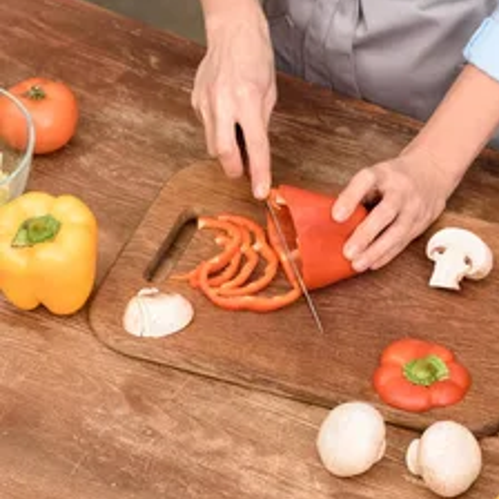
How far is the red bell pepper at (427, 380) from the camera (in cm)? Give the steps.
Endpoints: (373, 378), (470, 378)
True size ~ 9.5 cm
Apparent size = 470 - 373 = 97 px
Focal length ~ 1950 px
Depth = focal length * true size / apparent size = 1950 * 9.5 / 97 = 191.0 cm
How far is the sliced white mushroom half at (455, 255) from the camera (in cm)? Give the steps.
Endpoints: (426, 257), (493, 257)
True size ~ 6.8 cm
Apparent size = 493 - 426 = 67 px
Depth = focal length * true size / apparent size = 1950 * 6.8 / 67 = 197.9 cm
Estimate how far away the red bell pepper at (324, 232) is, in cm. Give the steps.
Endpoints: (310, 190), (310, 292)
True size ~ 10.3 cm
Apparent size = 292 - 190 = 102 px
Depth = focal length * true size / apparent size = 1950 * 10.3 / 102 = 196.9 cm
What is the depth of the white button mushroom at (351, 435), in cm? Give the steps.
Endpoints: (350, 401), (350, 478)
True size ~ 7.1 cm
Apparent size = 478 - 401 = 77 px
Depth = focal length * true size / apparent size = 1950 * 7.1 / 77 = 179.8 cm
